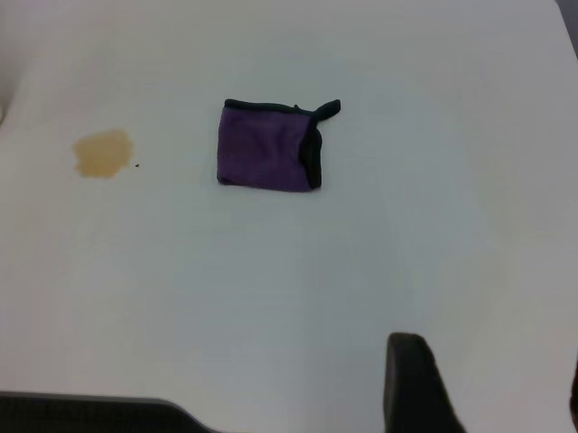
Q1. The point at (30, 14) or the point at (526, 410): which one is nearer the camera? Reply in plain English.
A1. The point at (526, 410) is closest.

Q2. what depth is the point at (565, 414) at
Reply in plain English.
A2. The camera is 0.471 m from the point at (565, 414).

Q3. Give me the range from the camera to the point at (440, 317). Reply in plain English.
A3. It's roughly 0.514 m from the lens.

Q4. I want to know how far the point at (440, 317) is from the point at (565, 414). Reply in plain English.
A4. Roughly 0.128 m in a straight line.

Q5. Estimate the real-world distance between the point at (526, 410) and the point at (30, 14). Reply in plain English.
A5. My estimate is 0.727 m.

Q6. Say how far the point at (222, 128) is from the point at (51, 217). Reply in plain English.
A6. Best guess: 0.202 m.

